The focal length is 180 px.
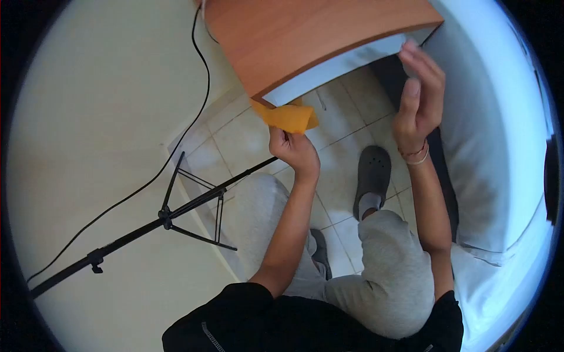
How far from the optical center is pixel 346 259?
2.308 feet

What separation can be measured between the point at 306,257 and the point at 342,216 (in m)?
0.274

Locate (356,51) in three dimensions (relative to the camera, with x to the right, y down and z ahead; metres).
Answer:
(0.115, -0.200, 0.208)

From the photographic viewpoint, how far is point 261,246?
42.4cm

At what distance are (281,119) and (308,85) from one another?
6.7 cm

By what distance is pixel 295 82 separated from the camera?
243 millimetres

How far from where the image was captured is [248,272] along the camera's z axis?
43.3cm

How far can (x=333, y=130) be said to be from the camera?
646 mm

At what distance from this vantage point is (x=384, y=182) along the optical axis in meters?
0.573

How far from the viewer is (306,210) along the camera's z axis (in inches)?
14.30

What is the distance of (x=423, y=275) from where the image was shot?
0.179 m

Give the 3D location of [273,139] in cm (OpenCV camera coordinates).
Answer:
(-1.5, -6.9, 30.2)

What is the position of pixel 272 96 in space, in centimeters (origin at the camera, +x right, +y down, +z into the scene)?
(-1.5, -12.7, 25.4)

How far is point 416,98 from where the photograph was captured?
0.144 meters

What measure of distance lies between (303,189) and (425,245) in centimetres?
29.1

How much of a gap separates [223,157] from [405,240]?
741 millimetres

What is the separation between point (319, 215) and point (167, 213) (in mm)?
558
